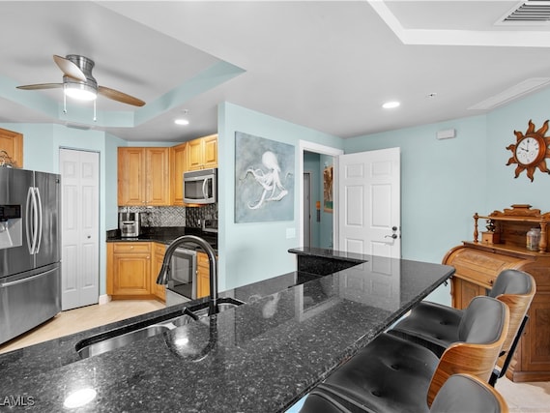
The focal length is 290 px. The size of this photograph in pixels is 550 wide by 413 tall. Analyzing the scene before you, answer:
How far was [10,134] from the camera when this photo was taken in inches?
131

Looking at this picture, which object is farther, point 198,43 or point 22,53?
point 22,53

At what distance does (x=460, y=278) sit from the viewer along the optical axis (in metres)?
2.64

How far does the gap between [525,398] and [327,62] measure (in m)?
2.66

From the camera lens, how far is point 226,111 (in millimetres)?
2668

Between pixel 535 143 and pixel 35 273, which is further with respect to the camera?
pixel 35 273

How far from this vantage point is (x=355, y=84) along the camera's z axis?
230cm

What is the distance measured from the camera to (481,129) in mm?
3050

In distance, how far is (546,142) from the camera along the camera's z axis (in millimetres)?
2389

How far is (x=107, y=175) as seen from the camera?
13.4 feet

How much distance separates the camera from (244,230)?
111 inches

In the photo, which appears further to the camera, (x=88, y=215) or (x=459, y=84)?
(x=88, y=215)

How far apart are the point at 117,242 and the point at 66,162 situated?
3.89 ft

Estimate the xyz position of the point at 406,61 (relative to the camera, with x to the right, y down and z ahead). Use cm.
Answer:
(88, -97, 192)

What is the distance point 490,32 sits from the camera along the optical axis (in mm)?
1735

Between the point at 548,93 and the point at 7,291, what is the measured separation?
513 cm

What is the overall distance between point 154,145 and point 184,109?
1856 mm

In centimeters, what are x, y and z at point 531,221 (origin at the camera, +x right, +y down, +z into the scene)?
(209, 13, 235)

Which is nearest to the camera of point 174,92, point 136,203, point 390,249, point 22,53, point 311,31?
point 311,31

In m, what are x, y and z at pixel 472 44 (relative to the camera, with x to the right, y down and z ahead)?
(1.19, -0.97, 1.74)

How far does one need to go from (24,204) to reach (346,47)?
334 cm

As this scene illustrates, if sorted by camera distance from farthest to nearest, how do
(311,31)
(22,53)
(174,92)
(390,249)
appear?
(390,249) > (174,92) > (22,53) > (311,31)

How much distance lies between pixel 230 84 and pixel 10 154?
9.58 feet
